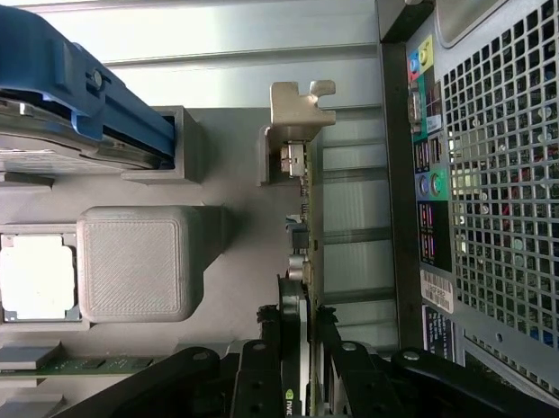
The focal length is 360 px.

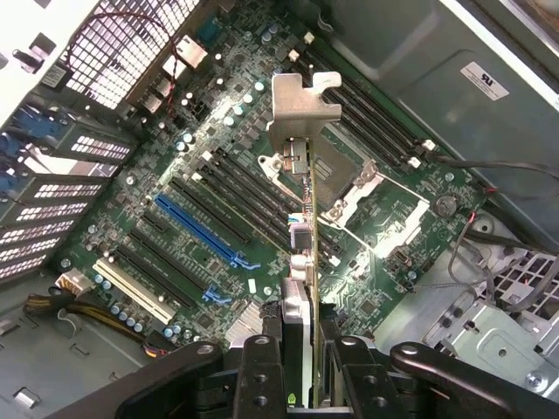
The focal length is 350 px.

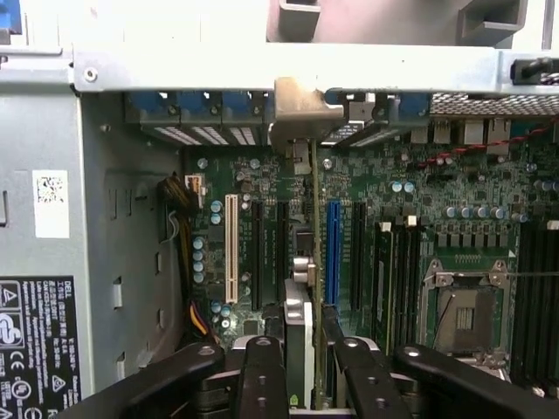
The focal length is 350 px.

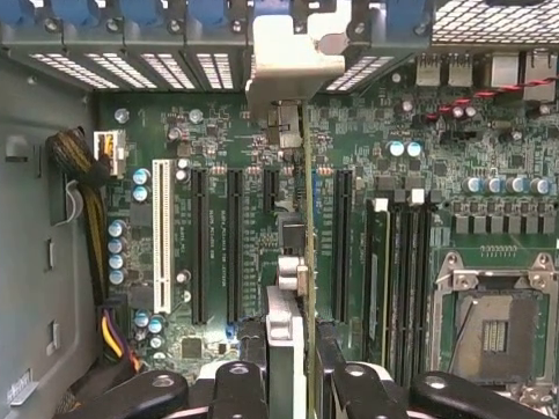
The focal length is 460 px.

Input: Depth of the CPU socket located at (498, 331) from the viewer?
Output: 280 millimeters
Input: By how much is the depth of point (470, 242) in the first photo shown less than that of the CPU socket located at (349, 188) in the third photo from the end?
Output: 160 millimeters
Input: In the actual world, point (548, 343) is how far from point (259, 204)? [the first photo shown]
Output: 156 millimeters
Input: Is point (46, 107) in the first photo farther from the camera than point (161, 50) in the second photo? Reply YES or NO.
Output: NO
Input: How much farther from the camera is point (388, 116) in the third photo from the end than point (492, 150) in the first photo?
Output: 173 millimeters
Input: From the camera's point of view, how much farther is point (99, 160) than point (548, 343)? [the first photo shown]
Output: 29 millimeters
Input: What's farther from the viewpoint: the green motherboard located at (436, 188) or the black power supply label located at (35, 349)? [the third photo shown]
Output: the green motherboard
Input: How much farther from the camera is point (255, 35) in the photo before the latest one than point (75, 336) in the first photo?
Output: 62 millimeters
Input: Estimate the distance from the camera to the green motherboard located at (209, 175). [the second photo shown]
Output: 313 millimeters
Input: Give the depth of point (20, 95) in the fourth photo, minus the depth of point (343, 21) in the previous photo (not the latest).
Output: -111 millimeters
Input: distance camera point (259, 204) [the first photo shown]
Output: 225 millimeters
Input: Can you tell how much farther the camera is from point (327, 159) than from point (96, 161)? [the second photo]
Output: 53 millimeters
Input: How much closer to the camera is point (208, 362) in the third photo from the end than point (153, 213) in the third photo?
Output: 119 millimeters
